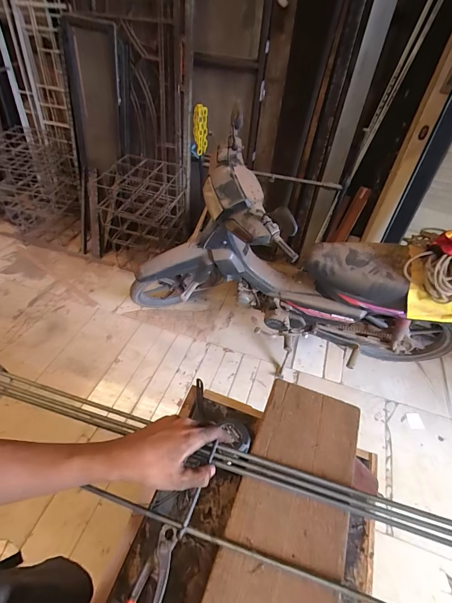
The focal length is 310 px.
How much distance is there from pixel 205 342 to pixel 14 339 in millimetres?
1101

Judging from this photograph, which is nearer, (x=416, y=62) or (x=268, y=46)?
(x=416, y=62)

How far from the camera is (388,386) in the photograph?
67.29 inches

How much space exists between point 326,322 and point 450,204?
2.975 feet

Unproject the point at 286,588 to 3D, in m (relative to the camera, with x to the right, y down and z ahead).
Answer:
(0.064, 0.303, 0.329)

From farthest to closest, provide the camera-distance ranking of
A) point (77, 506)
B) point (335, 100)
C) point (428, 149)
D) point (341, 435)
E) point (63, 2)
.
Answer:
1. point (63, 2)
2. point (335, 100)
3. point (428, 149)
4. point (77, 506)
5. point (341, 435)

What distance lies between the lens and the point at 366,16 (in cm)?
164.1

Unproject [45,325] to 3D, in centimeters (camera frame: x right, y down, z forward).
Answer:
(-109.4, 14.7, 189.3)

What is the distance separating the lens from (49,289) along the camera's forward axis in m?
2.133

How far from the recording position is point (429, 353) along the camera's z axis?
165.2 centimetres

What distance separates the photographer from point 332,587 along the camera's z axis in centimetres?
32.5

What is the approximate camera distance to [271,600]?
322 millimetres

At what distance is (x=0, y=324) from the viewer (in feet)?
6.284

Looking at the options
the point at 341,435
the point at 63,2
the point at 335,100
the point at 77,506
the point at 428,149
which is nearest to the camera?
the point at 341,435

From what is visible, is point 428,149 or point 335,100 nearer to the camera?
point 428,149

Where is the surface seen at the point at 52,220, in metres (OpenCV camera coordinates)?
(-1.346, -0.626, 2.411)

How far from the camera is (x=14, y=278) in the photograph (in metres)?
2.229

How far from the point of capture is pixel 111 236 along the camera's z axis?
2.086 m

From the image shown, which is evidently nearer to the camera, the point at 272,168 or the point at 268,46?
the point at 268,46

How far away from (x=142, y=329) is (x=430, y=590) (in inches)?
67.77

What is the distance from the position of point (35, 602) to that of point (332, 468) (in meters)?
0.510

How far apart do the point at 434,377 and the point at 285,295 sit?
106.1 cm

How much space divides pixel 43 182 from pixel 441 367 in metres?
2.992
